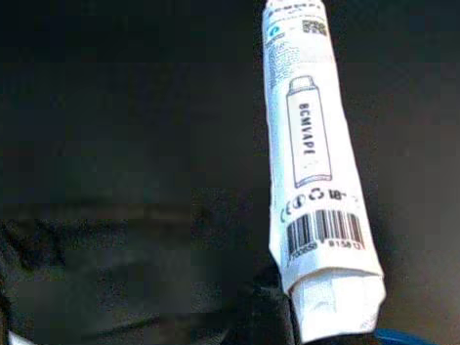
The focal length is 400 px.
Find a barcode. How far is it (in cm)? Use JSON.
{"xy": [323, 225], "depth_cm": 7.4}
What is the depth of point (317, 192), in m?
0.079
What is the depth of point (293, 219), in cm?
7.8
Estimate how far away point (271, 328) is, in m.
0.070
